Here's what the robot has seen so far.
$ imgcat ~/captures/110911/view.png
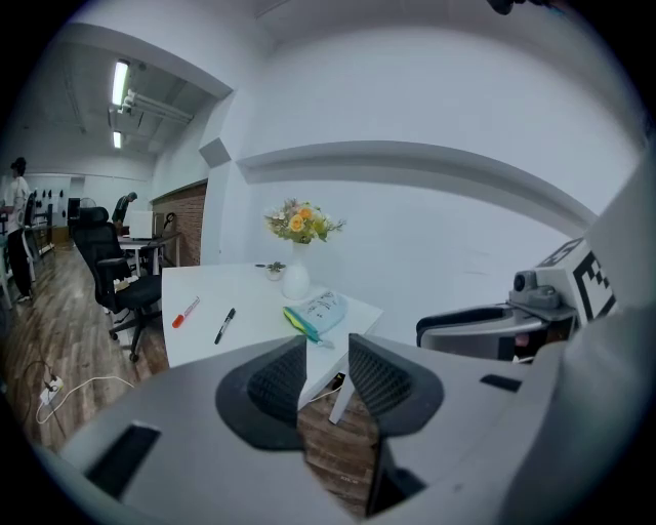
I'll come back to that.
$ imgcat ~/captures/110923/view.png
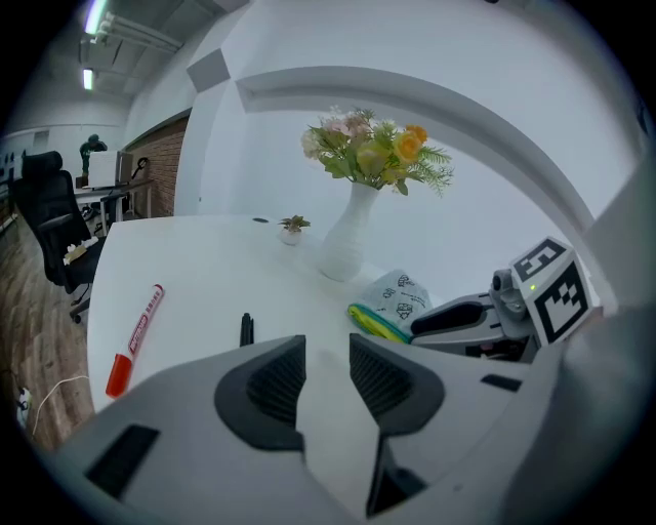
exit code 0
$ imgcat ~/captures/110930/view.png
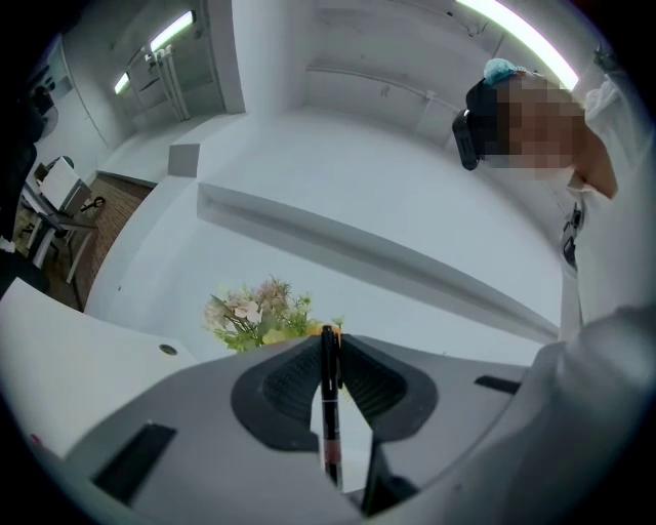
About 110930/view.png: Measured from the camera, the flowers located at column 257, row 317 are 21.4 cm away.
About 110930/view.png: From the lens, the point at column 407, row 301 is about 65.0 cm away.
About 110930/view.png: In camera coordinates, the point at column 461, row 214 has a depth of 71.2 cm.
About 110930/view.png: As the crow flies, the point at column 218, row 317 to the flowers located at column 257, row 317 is 6.3 cm.
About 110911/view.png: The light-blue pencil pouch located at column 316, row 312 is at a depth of 39.6 cm.
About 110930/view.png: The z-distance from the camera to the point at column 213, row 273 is 65.0 cm.
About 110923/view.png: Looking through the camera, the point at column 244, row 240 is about 37.6 cm away.
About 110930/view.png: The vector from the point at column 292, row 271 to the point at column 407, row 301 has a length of 54.0 cm.
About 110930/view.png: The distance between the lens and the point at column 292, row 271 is 68.0 cm.
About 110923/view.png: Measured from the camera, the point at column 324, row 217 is 70.3 cm away.
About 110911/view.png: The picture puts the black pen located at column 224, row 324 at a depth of 31.3 cm.
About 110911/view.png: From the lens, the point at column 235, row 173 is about 101.2 cm away.
